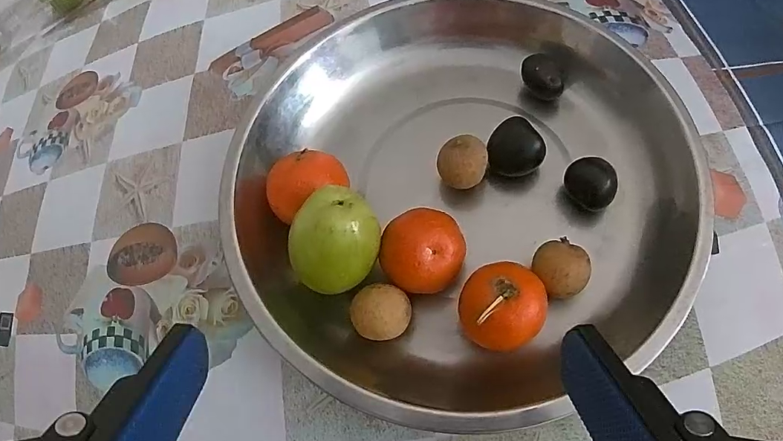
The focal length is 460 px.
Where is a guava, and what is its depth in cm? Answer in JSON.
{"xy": [333, 241], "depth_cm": 17.5}
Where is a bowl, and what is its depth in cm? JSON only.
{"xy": [457, 40], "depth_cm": 26.3}
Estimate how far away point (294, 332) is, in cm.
17.9
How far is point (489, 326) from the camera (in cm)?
16.8
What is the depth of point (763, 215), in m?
0.189
